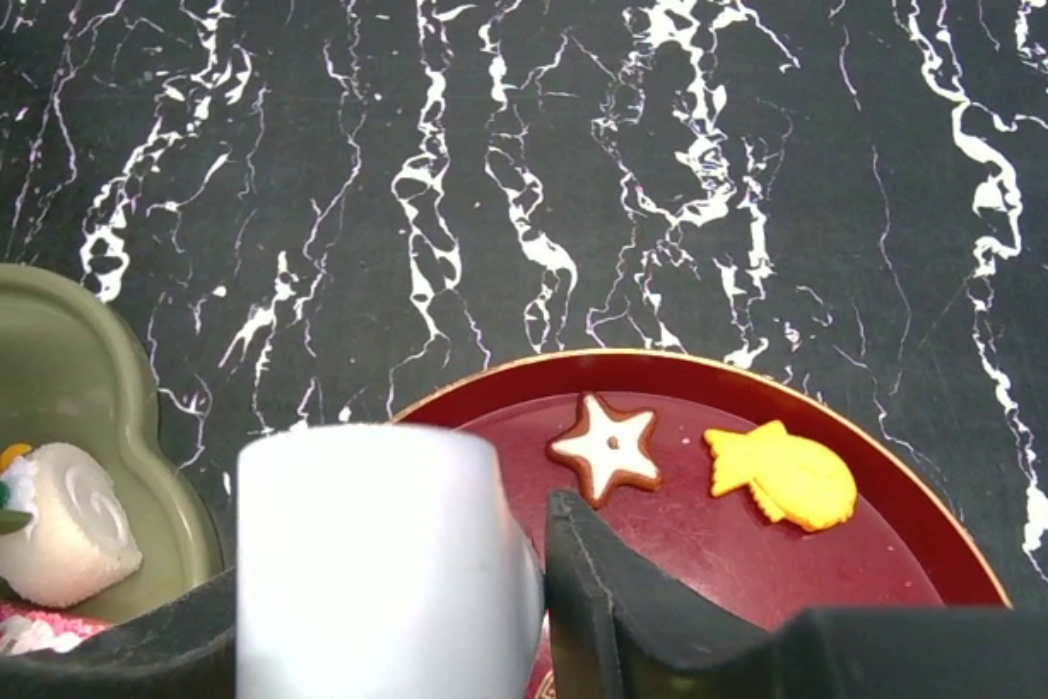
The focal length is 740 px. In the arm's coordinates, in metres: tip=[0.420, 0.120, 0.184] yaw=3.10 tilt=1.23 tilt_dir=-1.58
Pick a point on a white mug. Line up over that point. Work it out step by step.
White mug: pixel (388, 580)
Spot straight below the gripper: (497, 602)
Gap right in the image ~ -0.001 m
Gap up in the image ~ -0.024 m (as if seen from straight overhead; perspective puts the point's pixel above the landing spot)
Image right, in the arm's axes = (cos(yaw), sin(yaw)) = (cos(3.10), sin(3.10)) = (-0.999, 0.042)
Image up, in the arm's axes = (-sin(yaw), cos(yaw)) = (-0.042, -0.999)
Move = gap right * image right + gap up * image up = -0.001 * (-0.999, 0.042) + (-0.024) * (-0.042, -0.999) = (0.002, 0.024) m
New position = tip + move = (0.420, 0.120) + (0.002, 0.024) = (0.422, 0.144) m
Distance to move = sqrt(0.002**2 + 0.024**2) = 0.024 m
Lined up already (within 0.02 m)? 0.024 >= 0.02, so no
